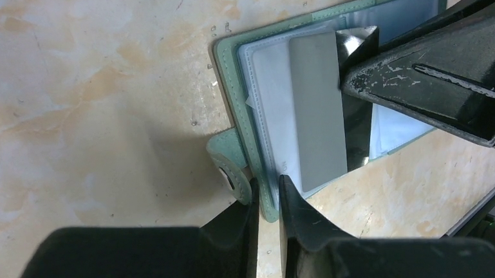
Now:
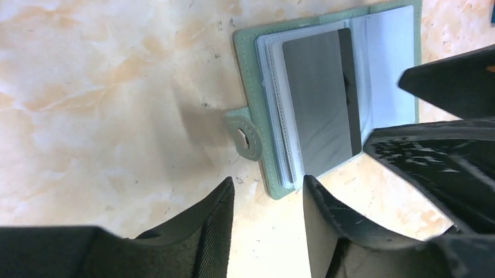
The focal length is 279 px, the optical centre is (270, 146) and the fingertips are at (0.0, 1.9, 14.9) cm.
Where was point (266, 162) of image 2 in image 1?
[260, 187]
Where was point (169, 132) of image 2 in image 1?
[152, 156]
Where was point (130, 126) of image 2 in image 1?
[105, 151]
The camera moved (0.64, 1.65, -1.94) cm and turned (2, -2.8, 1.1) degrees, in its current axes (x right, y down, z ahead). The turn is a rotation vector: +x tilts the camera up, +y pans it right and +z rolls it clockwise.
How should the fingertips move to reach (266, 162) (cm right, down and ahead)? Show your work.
In image 1: (260, 187)
Lens distortion: small
Without the rotation = (260, 187) rotated by (-2, 2.8, -1.1) degrees = (275, 197)
Shift in y = 197 − 162 = 35 px
Pixels from centre = 197 − 146 = 51 px
Depth = (focal length × move down − pixels from centre × move ahead) ÷ shift = (279 × 1.65 − 51 × (-1.94)) ÷ 35 = (460.35 − (-98.94)) ÷ 35 = 559.29 ÷ 35 = 16.0 cm
Right of the camera = (x − centre x) × depth ÷ focal length = (266 − 270) × 16.0 ÷ 279 = -0.2 cm
Down from the camera = (y − centre y) × depth ÷ focal length = (162 − 146) × 16.0 ÷ 279 = 0.9 cm
Offset = (right, down, depth) − fingertips = (-0.2, 0.9, 16.0) − (0.0, 1.9, 14.9) = (-0.2, -1.0, 1.1) cm
If I closed now, would that point be between the fingertips? maybe
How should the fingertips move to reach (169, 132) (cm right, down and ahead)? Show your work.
In image 1: (152, 156)
Lens distortion: small
Without the rotation = (152, 156) rotated by (-2, 2.8, -1.1) degrees = (168, 168)
Shift in y = 168 − 132 = 36 px
Pixels from centre = 168 − 146 = 22 px
Depth = (focal length × move down − pixels from centre × move ahead) ÷ shift = (279 × 1.65 − 22 × (-1.94)) ÷ 36 = (460.35 − (-42.68)) ÷ 36 = 503.03 ÷ 36 = 14.0 cm
Right of the camera = (x − centre x) × depth ÷ focal length = (169 − 270) × 14.0 ÷ 279 = -5.1 cm
Down from the camera = (y − centre y) × depth ÷ focal length = (132 − 146) × 14.0 ÷ 279 = -0.7 cm
Offset = (right, down, depth) − fingertips = (-5.1, -0.7, 14.0) − (0.0, 1.9, 14.9) = (-5.1, -2.6, -0.9) cm
If I closed now, would that point be between the fingertips? no
